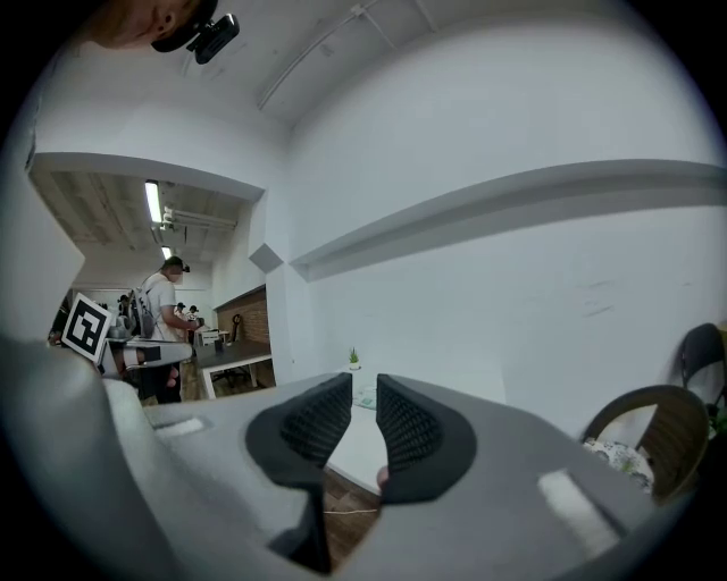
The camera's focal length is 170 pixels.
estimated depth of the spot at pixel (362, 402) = 51.9 cm
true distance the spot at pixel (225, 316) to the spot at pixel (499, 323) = 520.4 cm
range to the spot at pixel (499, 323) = 59.5 cm
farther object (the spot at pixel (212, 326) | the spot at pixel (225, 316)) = the spot at pixel (212, 326)
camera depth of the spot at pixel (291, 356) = 117.1 cm
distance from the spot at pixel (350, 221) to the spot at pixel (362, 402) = 82.8 cm
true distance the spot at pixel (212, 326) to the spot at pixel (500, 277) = 711.8 cm
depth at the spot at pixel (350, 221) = 87.1 cm
